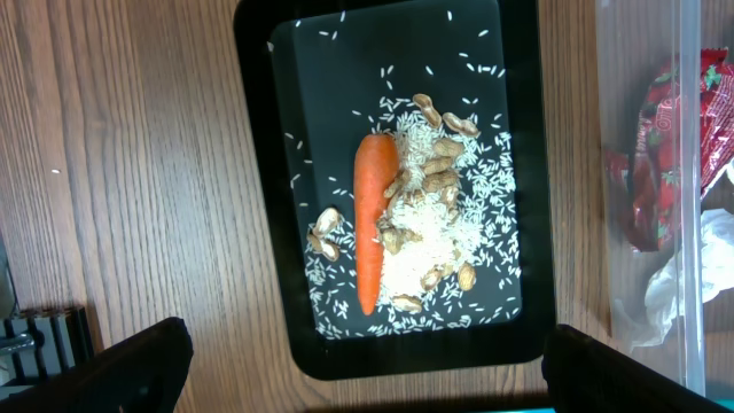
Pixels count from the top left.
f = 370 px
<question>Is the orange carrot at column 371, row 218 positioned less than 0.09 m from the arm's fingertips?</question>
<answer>No</answer>
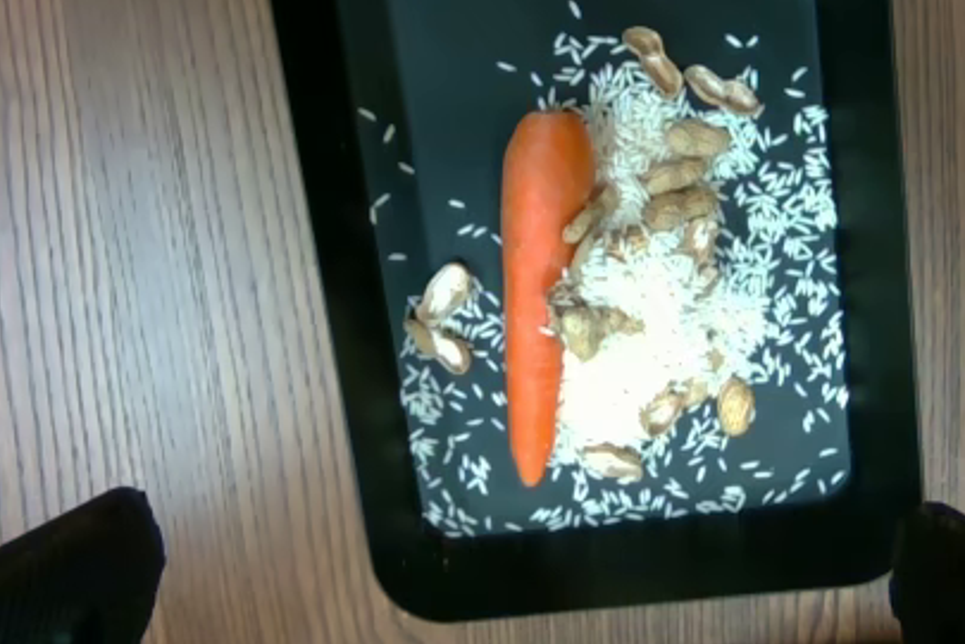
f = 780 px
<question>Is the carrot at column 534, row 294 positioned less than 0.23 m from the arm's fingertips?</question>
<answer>Yes</answer>
